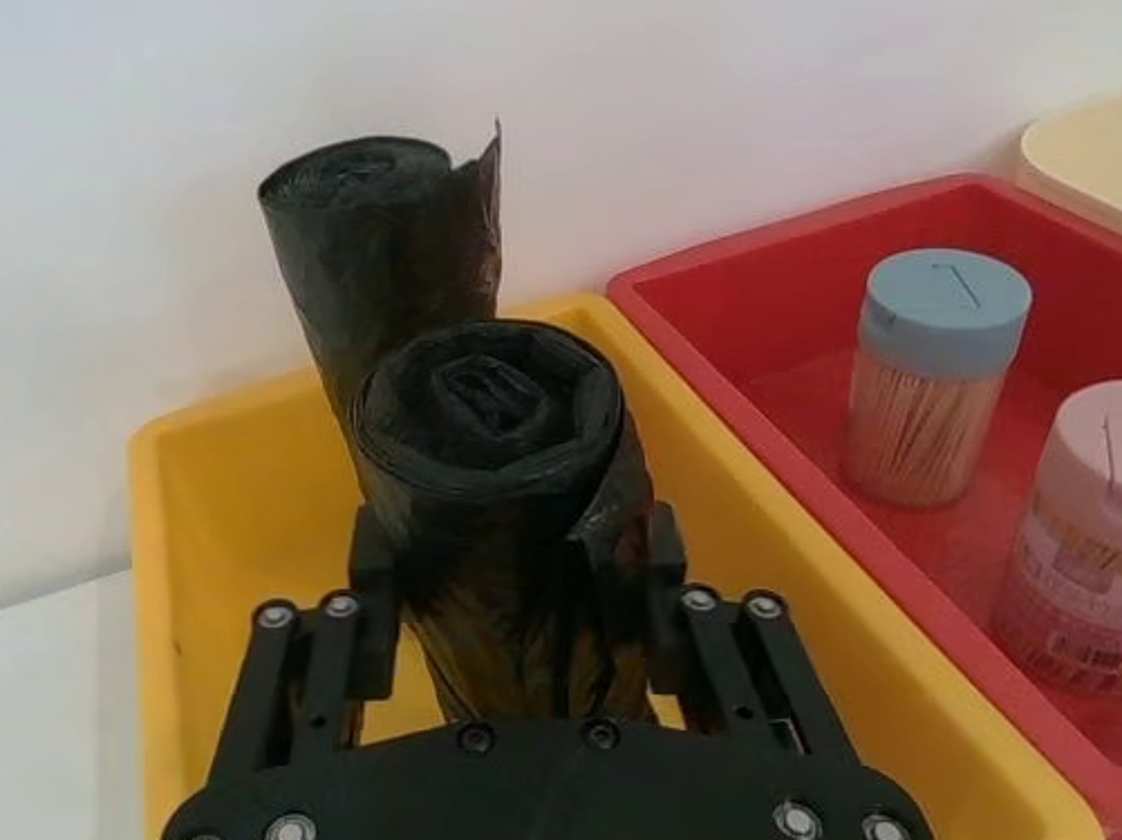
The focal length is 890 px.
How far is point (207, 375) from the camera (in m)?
0.335
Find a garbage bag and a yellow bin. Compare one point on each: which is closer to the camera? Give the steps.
Garbage bag: at (384, 231), depth ≈ 20.3 cm
Yellow bin: at (245, 489), depth ≈ 33.2 cm
Depths: 20.3 < 33.2
Closer: garbage bag
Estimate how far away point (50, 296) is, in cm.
30.0
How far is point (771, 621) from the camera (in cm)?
14.6
